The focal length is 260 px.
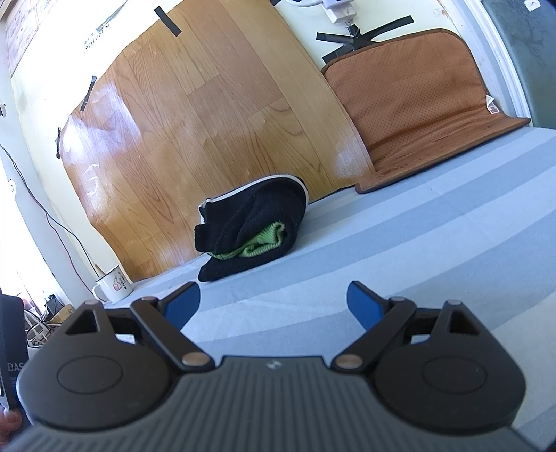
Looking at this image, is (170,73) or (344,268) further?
(170,73)

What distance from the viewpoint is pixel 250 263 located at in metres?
0.347

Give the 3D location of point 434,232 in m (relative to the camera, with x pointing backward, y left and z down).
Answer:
(-0.188, -0.136, 0.005)

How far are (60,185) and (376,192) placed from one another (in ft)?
3.021

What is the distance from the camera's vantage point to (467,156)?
10.58 inches

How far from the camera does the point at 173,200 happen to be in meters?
0.602

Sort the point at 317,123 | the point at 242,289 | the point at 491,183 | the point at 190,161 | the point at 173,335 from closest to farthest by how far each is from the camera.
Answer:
the point at 173,335 → the point at 491,183 → the point at 242,289 → the point at 317,123 → the point at 190,161

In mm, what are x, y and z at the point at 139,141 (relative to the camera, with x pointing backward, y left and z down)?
(-544, 326, -206)

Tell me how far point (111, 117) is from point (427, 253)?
0.712m

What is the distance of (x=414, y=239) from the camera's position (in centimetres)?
19.9

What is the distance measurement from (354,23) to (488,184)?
411 mm

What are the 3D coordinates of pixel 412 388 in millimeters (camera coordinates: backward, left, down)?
(-44, -32, 37)

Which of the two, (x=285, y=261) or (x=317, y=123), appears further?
(x=317, y=123)

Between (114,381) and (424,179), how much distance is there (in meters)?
0.355

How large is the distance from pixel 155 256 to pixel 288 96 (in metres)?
0.543

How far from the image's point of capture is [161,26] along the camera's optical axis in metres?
0.422

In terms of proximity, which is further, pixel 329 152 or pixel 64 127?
pixel 64 127

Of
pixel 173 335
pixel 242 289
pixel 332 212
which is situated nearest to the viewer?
pixel 173 335

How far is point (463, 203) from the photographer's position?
193 mm

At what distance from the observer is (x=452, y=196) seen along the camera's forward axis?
21.3 centimetres

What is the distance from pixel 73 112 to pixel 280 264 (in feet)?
2.434

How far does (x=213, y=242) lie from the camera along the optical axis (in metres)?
0.372

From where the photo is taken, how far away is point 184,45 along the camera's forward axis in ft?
1.457
